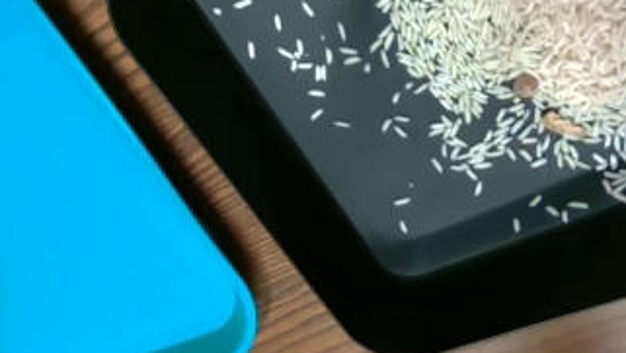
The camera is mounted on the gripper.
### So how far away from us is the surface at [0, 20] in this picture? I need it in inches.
about 10 in

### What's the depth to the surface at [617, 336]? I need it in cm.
about 28 cm

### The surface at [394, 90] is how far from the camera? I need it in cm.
about 24 cm

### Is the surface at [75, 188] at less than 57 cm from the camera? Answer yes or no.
yes

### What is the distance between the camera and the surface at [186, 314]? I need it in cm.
about 33 cm

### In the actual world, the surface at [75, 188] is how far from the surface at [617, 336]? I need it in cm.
about 26 cm

